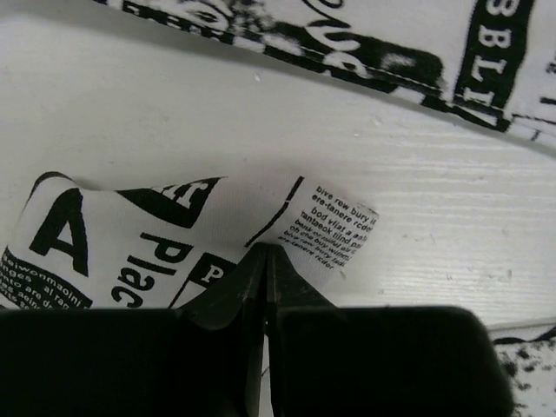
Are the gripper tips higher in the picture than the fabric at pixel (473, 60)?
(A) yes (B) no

B

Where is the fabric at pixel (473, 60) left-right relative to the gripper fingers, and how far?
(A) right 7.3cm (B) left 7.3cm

A

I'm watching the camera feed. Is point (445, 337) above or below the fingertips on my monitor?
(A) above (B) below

B

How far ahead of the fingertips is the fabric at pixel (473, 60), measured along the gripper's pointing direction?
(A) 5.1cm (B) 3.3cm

B

